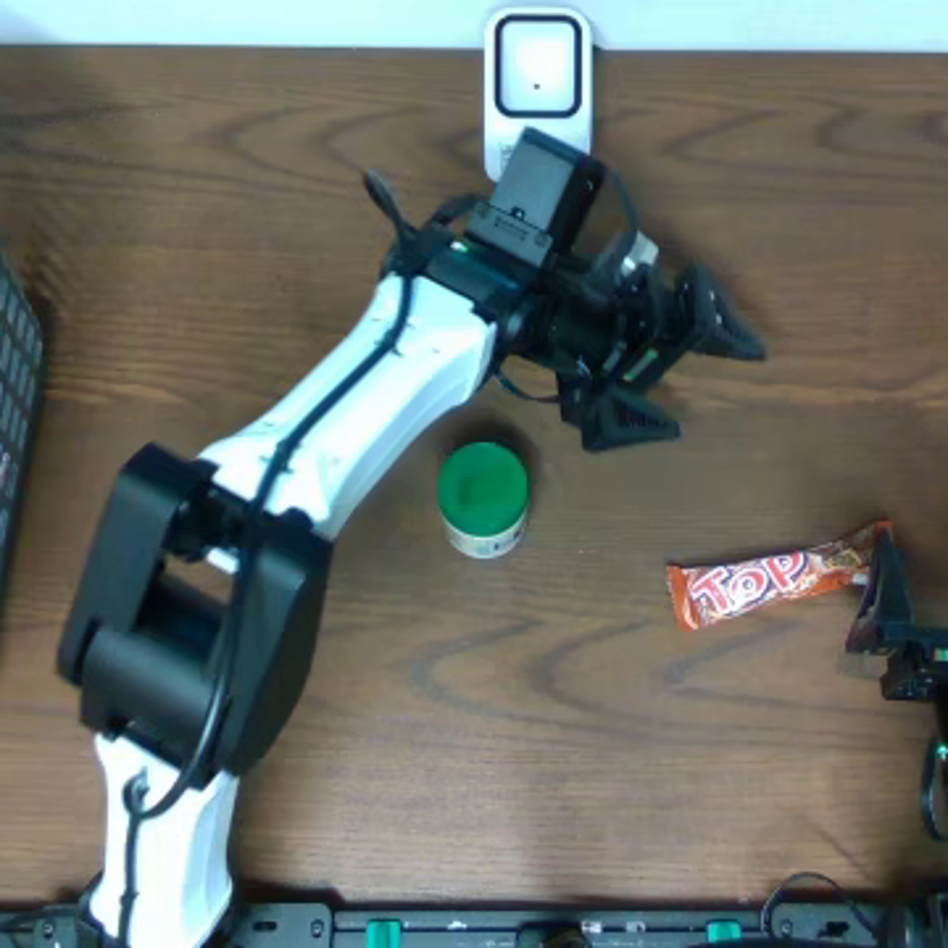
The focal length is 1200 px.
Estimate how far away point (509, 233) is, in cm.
67.7
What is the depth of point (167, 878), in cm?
60.5
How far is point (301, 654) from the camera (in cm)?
52.6
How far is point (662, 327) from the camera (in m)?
0.714
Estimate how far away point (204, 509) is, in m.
0.506
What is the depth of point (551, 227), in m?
0.690
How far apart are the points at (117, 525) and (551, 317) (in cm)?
31.6
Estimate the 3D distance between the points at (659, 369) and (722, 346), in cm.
4.0
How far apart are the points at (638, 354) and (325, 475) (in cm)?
27.1
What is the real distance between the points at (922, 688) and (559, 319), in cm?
31.1
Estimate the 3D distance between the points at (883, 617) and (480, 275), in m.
0.308
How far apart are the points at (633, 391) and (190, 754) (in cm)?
36.4
